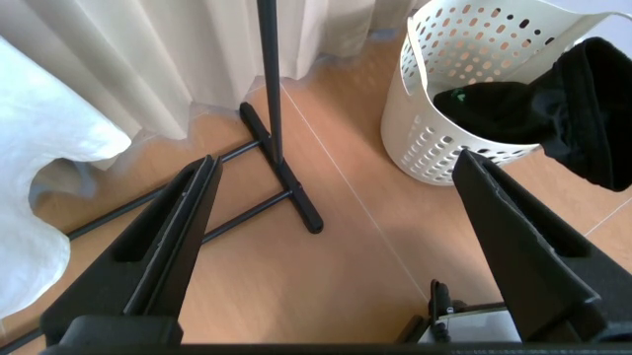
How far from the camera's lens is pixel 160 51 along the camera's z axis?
2.170ft

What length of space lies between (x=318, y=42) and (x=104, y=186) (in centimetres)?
67.8

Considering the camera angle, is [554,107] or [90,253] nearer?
[554,107]

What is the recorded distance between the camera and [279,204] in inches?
32.67

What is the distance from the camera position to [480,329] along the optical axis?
530mm

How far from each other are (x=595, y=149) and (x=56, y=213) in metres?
1.15

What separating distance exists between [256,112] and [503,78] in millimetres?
667

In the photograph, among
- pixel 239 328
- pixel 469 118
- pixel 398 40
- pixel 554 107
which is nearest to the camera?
pixel 554 107

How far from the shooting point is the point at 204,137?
2.915ft

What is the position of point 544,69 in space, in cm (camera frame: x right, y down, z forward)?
(54.1, -24.7, 74.7)

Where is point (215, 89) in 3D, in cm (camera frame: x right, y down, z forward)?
(-23.9, -21.5, 80.3)

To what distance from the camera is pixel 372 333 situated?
734mm

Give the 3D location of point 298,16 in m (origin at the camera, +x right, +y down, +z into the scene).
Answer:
(-0.030, -0.354, 0.717)

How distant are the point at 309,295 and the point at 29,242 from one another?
0.53m

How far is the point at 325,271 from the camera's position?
77.8 centimetres

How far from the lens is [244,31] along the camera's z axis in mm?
725

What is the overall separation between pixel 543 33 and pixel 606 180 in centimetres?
36.2

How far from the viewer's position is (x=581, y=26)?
2.150ft

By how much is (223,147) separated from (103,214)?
1.103 ft

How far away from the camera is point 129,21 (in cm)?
54.1

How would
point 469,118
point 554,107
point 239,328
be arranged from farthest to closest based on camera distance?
point 469,118
point 239,328
point 554,107

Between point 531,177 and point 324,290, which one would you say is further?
point 531,177

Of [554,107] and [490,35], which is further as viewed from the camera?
[490,35]
